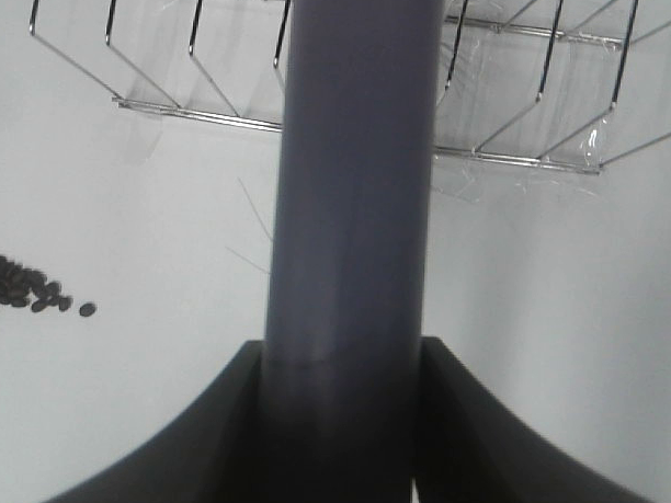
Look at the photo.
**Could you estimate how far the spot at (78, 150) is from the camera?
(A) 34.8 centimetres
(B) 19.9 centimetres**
A

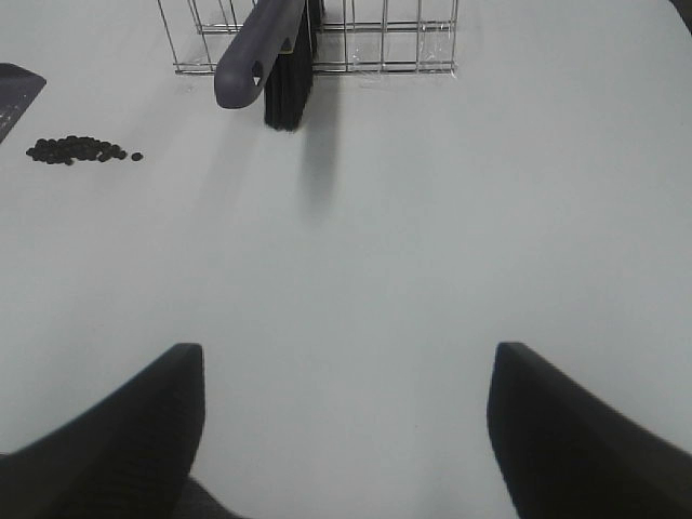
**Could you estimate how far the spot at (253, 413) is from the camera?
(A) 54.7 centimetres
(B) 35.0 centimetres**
B

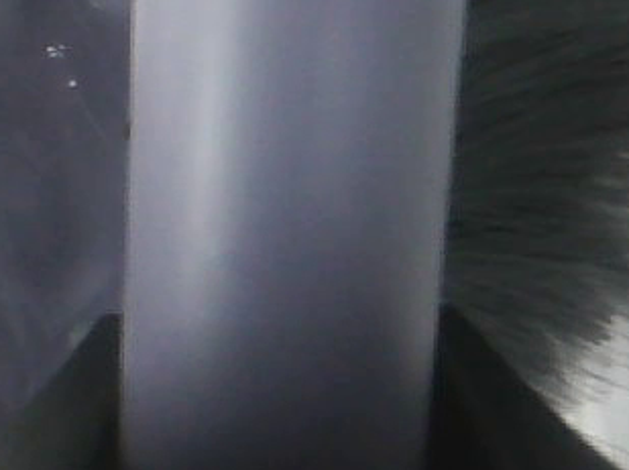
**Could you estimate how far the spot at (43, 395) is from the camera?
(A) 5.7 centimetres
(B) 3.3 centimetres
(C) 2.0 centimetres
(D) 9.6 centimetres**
D

